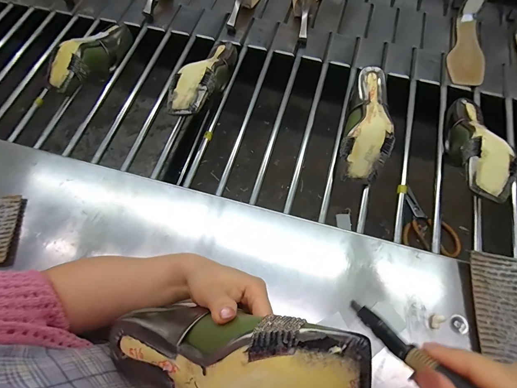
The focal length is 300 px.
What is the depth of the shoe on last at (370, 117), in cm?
57.3
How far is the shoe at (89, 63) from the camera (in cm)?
65.7
